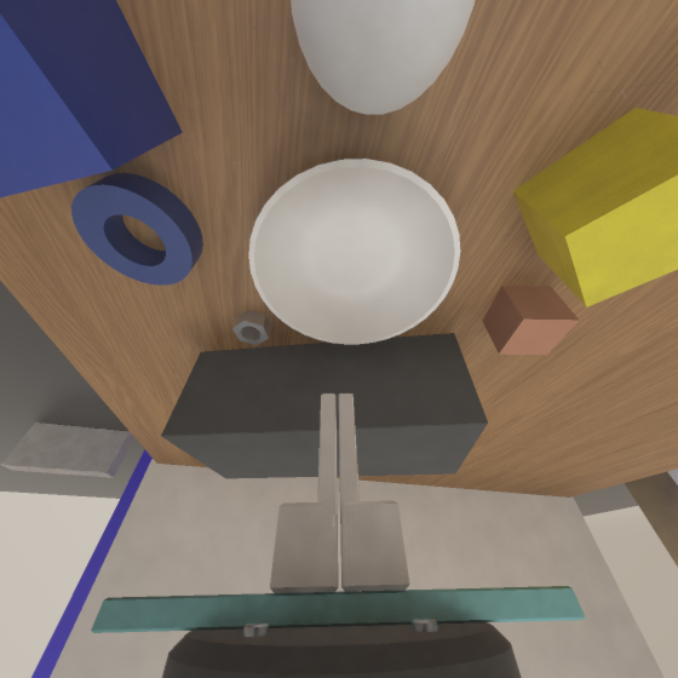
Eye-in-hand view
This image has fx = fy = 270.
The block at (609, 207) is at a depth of 0.108 metres.
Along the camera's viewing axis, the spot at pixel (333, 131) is 0.132 metres out.
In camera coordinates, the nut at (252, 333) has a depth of 0.232 metres.
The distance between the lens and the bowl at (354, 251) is 0.175 metres.
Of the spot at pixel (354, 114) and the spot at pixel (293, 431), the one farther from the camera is the spot at pixel (293, 431).
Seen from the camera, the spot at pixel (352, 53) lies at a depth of 0.076 metres.
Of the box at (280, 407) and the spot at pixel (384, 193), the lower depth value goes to the spot at pixel (384, 193).
